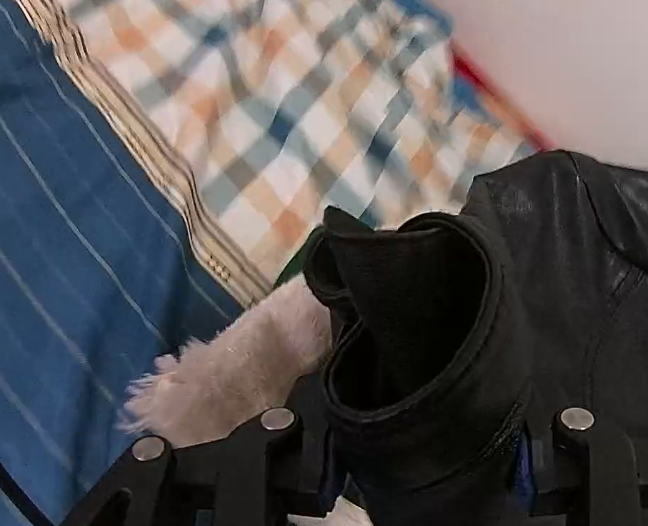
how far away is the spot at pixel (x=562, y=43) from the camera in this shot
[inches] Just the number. 25.7
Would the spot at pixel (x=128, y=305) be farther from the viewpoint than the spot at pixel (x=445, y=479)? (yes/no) Yes
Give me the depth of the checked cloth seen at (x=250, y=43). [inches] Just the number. 20.1
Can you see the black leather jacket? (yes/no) Yes
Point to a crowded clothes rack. No crowded clothes rack in this image
